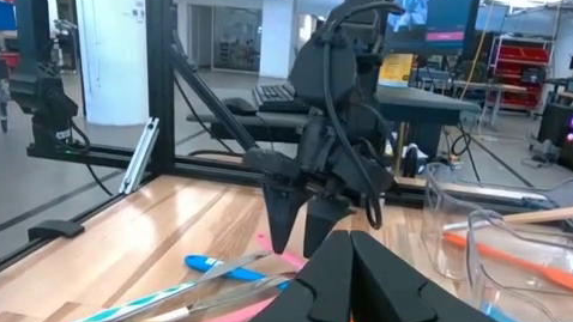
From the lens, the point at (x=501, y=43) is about 484 cm away.
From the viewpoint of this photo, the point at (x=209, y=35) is 513 cm away.
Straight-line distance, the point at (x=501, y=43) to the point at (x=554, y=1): 75 cm.
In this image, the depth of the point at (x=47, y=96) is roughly 74 cm.
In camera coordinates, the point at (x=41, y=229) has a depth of 51 cm.
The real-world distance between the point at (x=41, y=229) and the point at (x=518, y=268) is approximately 62 cm.
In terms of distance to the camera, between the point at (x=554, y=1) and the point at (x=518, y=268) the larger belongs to the point at (x=554, y=1).
